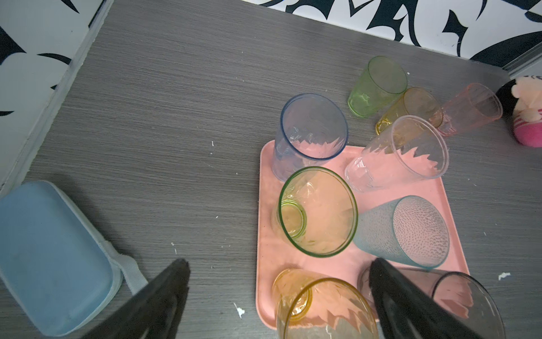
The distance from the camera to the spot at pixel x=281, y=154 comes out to 241 millimetres.
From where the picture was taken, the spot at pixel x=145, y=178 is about 297 millimetres away.
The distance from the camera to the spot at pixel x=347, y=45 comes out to 498 millimetres.
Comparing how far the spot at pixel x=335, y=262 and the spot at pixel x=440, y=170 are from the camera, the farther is the spot at pixel x=335, y=262.
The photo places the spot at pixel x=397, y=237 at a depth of 223 millimetres.
